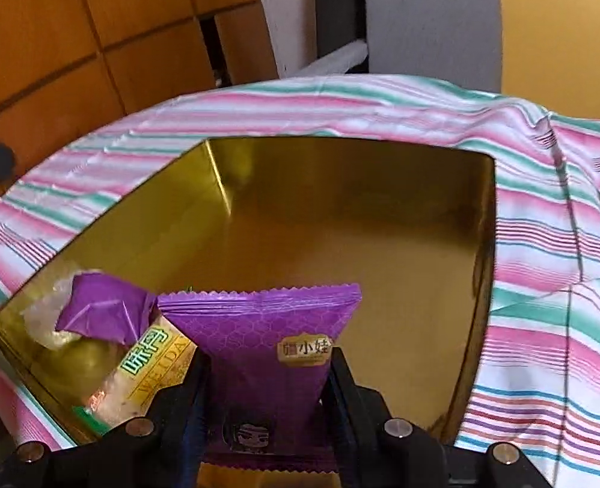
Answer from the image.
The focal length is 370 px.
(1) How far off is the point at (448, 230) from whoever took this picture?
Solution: 0.259 meters
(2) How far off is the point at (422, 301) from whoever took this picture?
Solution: 0.215 meters
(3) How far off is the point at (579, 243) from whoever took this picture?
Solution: 0.212 meters
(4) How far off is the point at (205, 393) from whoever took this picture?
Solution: 0.091 meters
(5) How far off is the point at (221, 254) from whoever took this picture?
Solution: 0.283 meters
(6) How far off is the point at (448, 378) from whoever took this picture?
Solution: 0.172 meters
